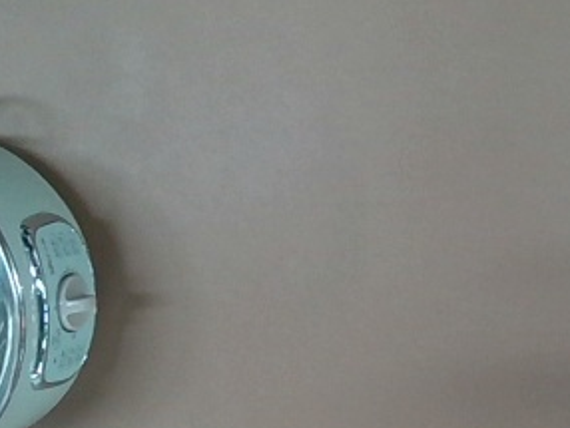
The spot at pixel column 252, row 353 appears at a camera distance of 62.8 cm.
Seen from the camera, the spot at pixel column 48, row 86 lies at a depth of 64.6 cm.
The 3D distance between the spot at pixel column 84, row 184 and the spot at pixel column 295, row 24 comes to 20.8 cm.
